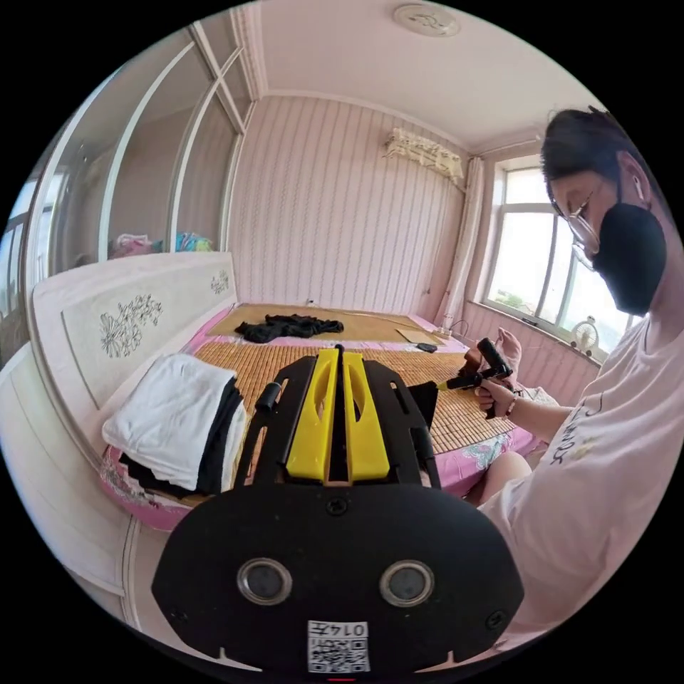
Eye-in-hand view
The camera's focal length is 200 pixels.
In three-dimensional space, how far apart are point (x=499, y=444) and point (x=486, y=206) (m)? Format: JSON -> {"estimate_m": 2.91}
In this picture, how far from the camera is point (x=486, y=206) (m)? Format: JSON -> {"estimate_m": 1.89}
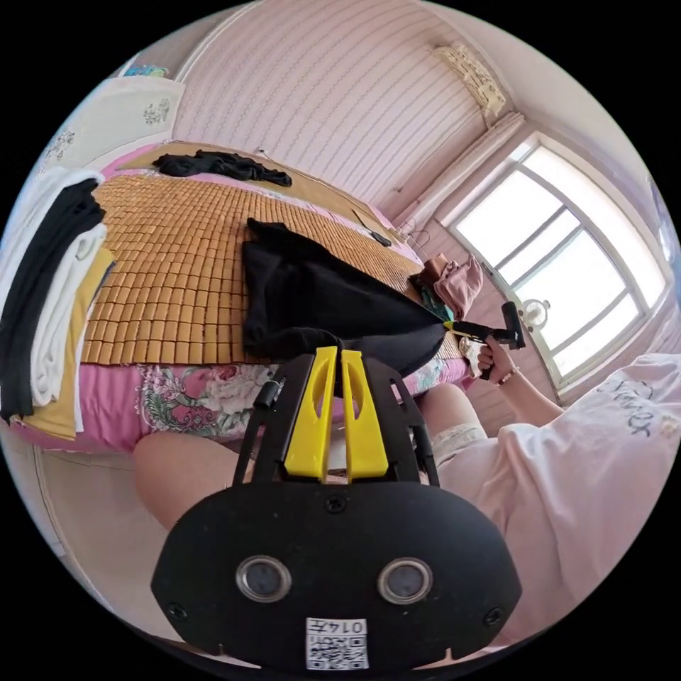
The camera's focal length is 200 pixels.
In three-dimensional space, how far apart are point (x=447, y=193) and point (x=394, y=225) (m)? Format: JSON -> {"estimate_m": 0.84}
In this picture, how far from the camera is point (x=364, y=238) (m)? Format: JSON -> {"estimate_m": 1.15}
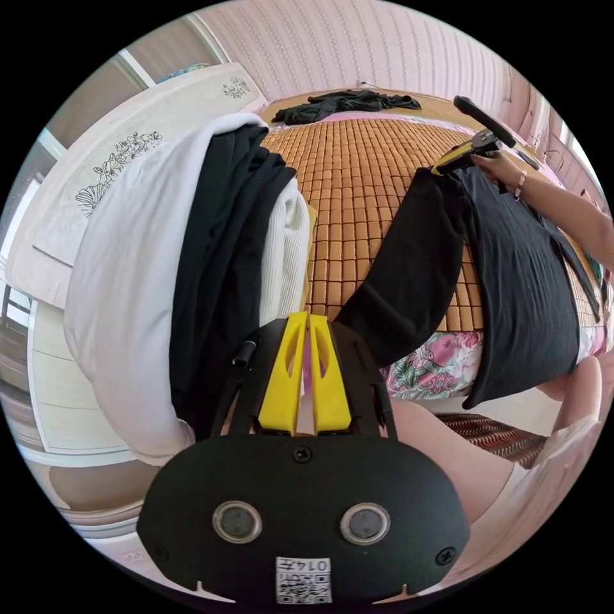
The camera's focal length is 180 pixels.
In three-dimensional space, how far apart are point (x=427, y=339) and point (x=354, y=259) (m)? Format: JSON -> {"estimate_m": 0.19}
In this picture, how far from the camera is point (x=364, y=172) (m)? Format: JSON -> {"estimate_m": 0.37}
